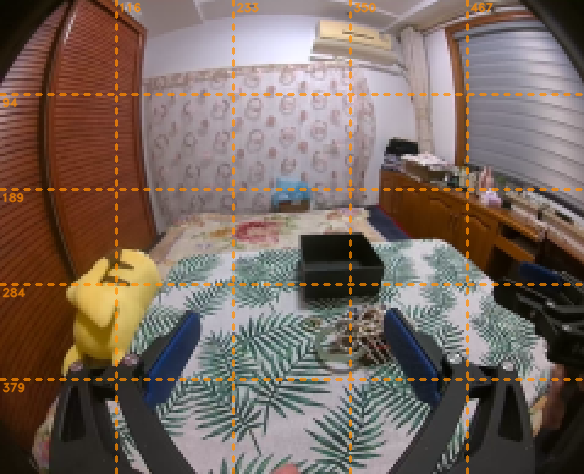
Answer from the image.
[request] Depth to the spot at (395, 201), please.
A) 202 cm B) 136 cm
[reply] A
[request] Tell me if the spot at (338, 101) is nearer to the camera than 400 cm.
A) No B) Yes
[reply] B
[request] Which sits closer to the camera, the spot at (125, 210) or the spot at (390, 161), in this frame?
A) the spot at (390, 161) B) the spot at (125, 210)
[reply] B
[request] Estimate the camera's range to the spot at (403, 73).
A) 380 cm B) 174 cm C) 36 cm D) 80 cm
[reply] B
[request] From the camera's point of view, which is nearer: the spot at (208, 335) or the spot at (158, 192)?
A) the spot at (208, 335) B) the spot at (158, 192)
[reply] A
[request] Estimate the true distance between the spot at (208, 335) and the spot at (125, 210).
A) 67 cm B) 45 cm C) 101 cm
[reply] C
